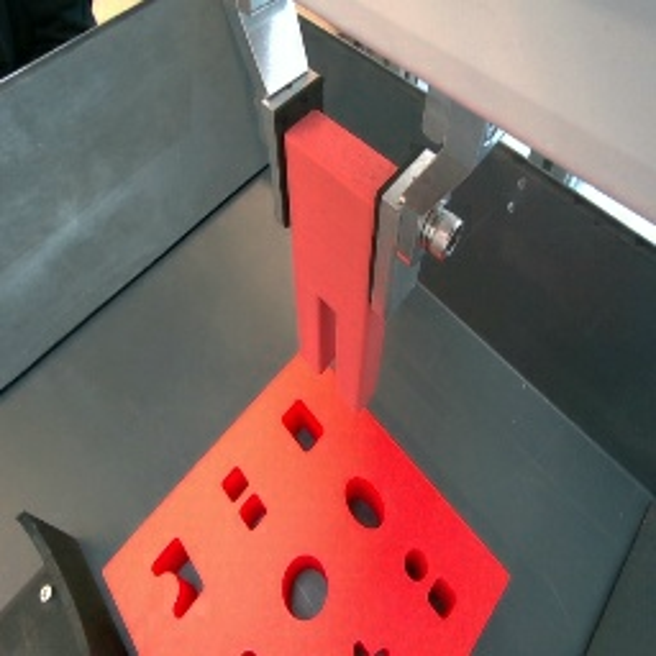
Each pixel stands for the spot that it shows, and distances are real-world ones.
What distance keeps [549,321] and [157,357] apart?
410 mm

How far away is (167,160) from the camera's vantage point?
1.702ft

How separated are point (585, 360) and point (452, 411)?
0.12 m

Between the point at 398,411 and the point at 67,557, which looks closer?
the point at 67,557

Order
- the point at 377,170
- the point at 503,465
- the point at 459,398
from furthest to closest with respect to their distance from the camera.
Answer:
the point at 459,398, the point at 503,465, the point at 377,170

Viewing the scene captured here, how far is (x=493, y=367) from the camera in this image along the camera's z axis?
1.421 feet

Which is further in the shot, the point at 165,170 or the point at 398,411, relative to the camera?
the point at 165,170

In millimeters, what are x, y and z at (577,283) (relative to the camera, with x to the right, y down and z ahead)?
(213, -28, 329)

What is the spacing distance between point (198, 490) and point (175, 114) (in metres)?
0.37

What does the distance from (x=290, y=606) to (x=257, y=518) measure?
0.204 feet

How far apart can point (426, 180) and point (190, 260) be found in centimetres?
45.7

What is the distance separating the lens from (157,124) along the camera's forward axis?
51.2cm

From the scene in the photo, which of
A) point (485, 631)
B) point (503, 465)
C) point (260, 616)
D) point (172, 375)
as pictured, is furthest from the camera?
point (172, 375)

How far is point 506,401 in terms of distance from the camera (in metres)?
0.42

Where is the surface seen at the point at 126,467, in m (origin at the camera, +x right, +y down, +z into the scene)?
(-0.197, 0.107, 0.404)

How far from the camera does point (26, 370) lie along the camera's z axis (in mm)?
458

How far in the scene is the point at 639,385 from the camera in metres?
0.33

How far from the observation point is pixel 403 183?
108mm

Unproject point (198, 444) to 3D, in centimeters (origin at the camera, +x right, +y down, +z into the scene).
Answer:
(-12.6, 9.0, 41.1)

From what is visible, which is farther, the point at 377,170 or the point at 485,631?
the point at 485,631

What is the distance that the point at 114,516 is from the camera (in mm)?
384

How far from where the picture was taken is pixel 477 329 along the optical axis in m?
0.45

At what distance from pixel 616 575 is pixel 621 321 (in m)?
0.17
